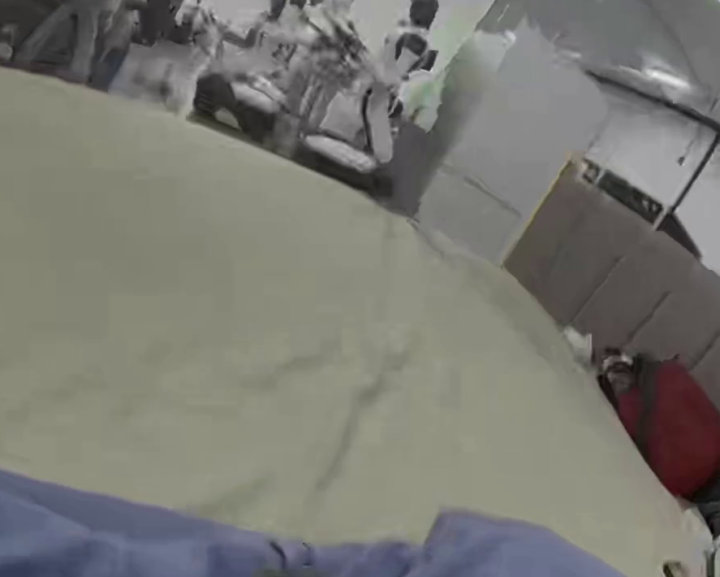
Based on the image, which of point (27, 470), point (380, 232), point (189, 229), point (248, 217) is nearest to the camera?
point (27, 470)

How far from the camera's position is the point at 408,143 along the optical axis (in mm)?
3766

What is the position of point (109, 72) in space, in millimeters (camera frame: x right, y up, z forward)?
(-888, 856, 1469)

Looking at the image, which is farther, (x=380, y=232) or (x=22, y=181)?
(x=380, y=232)

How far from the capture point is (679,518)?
579 millimetres

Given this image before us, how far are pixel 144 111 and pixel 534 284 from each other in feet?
3.38

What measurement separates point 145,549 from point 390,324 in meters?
0.41

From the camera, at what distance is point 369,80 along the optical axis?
286.2cm

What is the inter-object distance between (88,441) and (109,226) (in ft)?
0.81

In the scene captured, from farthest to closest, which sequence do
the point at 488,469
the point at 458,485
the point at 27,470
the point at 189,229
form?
1. the point at 189,229
2. the point at 488,469
3. the point at 458,485
4. the point at 27,470

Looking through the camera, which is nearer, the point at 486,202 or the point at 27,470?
the point at 27,470

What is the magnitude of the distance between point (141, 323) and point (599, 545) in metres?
0.47

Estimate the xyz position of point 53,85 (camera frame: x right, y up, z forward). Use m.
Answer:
(-0.556, 0.419, 0.710)

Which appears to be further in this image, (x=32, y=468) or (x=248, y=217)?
(x=248, y=217)

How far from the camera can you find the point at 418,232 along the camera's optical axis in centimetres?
106.9

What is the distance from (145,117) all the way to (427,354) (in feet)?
2.20

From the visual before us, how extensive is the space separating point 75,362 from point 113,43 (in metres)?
1.53

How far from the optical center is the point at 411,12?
2.77 m

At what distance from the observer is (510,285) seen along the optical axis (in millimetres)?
1165

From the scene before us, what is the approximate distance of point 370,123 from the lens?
302.1 cm

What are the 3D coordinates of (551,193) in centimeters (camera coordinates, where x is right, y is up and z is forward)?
(55.2, 28.7, 127.1)

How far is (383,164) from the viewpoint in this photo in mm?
3112

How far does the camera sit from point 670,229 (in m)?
3.71
